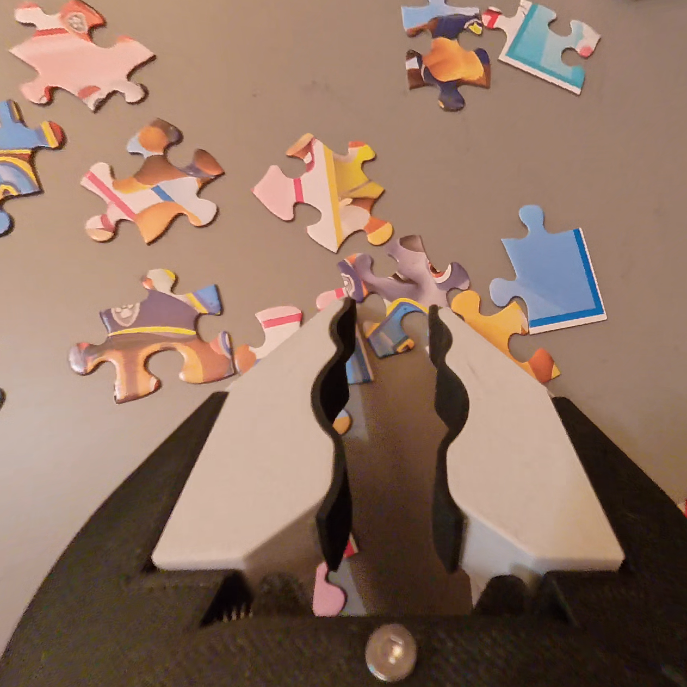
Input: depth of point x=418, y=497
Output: 5.7 in
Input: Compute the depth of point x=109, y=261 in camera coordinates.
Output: 6.5 in
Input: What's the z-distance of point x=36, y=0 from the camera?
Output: 7.4 in
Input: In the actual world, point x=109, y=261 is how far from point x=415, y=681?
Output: 6.4 in
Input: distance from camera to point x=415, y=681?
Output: 1.9 in
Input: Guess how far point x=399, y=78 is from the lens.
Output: 7.1 in
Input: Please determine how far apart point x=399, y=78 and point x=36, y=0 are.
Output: 5.5 in
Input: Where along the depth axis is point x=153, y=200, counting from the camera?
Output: 6.6 in
